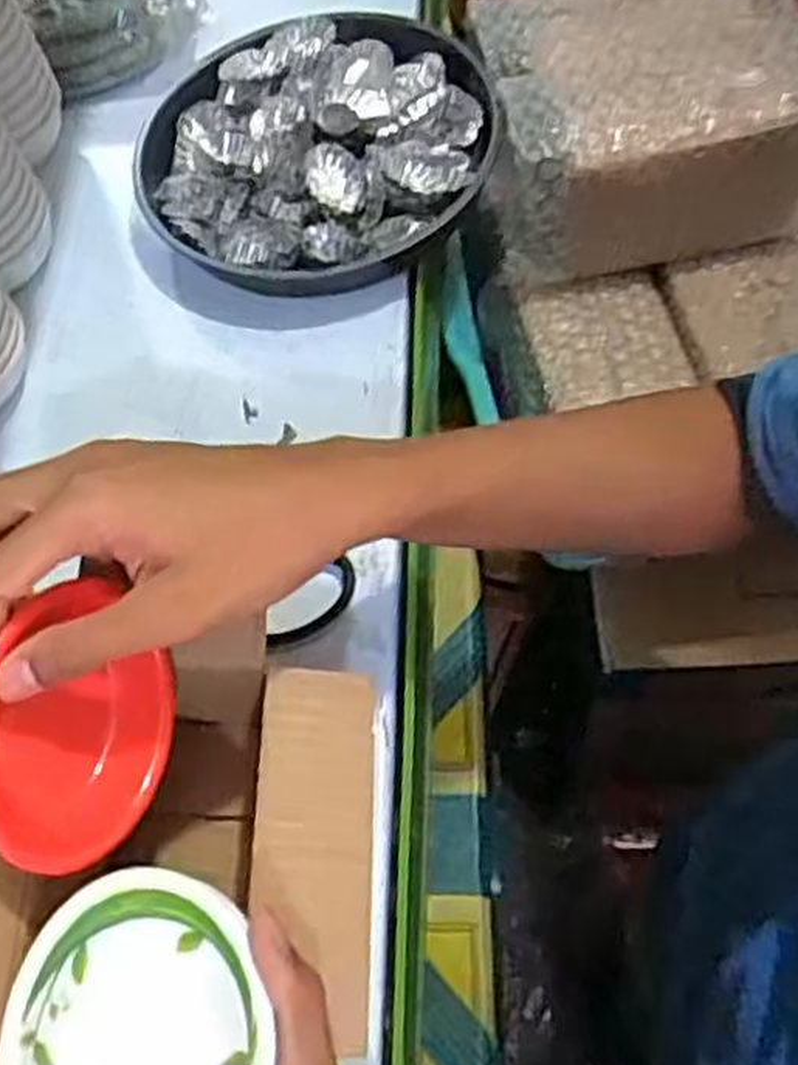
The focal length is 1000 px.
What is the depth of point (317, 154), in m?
0.575
